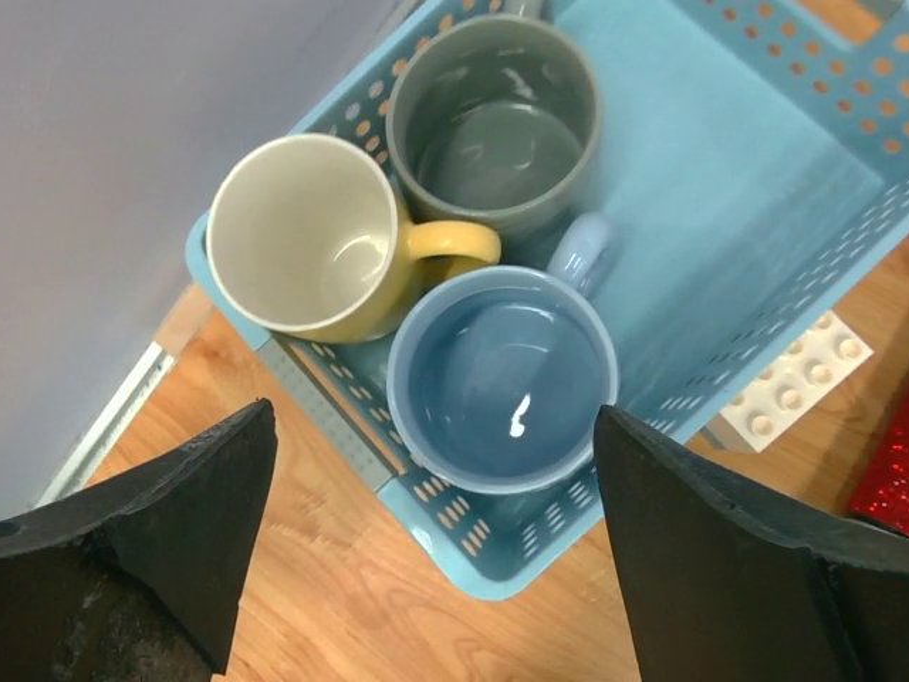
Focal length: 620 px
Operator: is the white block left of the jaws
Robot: No.
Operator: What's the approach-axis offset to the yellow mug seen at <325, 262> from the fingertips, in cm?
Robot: The yellow mug seen at <325, 262>: 16.2 centimetres.
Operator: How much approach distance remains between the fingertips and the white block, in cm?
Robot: Estimated 7.5 centimetres.
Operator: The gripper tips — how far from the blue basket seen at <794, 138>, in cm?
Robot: Approximately 28.3 centimetres.
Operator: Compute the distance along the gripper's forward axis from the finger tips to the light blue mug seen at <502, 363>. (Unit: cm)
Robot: The light blue mug seen at <502, 363>: 11.8 centimetres.
